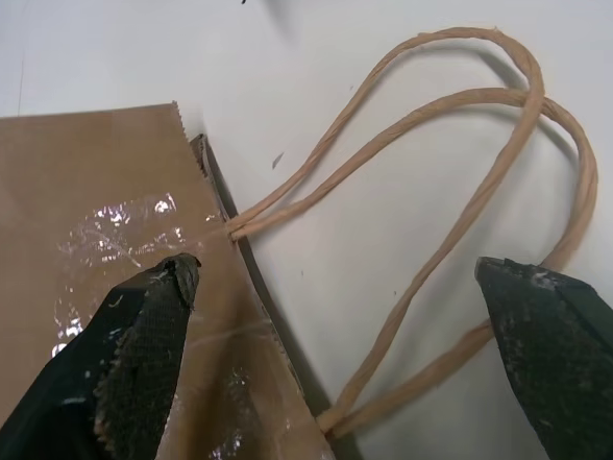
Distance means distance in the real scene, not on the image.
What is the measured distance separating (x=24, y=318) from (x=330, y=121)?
0.382ft

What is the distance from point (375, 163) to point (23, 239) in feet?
0.39

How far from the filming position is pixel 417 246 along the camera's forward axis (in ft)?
0.36

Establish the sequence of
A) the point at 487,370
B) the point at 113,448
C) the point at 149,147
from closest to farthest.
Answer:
1. the point at 113,448
2. the point at 487,370
3. the point at 149,147

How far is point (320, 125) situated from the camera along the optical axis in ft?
0.47

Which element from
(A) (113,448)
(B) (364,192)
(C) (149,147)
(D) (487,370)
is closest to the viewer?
(A) (113,448)

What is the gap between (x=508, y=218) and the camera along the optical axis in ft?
0.33

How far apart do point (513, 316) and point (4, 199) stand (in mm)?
159

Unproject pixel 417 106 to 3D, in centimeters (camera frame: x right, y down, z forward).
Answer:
(3.3, -3.6, 12.2)

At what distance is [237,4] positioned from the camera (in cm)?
19.3

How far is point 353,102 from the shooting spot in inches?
5.29

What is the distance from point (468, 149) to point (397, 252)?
0.03m

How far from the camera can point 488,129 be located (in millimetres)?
109

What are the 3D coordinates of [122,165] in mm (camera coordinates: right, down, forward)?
(-69, -24, 154)

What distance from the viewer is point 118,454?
6.0 centimetres

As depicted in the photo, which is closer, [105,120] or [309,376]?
[309,376]

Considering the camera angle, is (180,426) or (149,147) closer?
(180,426)

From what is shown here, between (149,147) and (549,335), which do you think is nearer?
(549,335)

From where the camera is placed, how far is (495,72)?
11.2 cm

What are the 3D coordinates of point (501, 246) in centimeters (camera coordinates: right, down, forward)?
(4.7, 0.4, 9.9)

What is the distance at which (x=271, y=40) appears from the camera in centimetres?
17.1

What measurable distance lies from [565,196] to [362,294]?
0.180ft

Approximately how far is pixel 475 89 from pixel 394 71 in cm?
2.8
